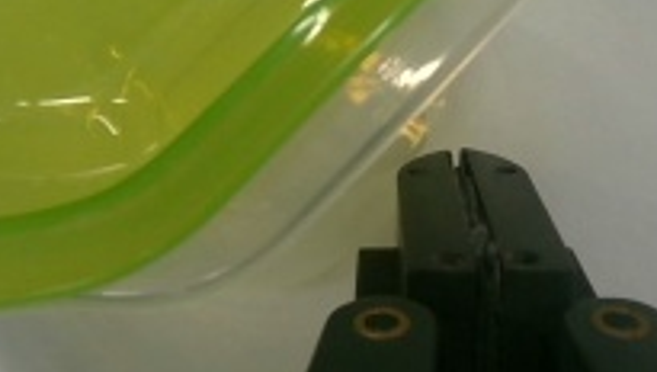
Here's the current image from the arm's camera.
Distance of pixel (78, 187) from the lens, in inches?
about 5.1 in

closer one? pixel (527, 367) / pixel (78, 197)
pixel (527, 367)

Order pixel (8, 27) and pixel (626, 312) by distance to the camera: which is closest?
pixel (626, 312)

For this image, is the camera closer to pixel (4, 139) or not, when compared with pixel (225, 197)? (yes/no)
no

Quick check: how far is pixel (8, 27) from pixel (626, 312), in inches?
about 5.7 in

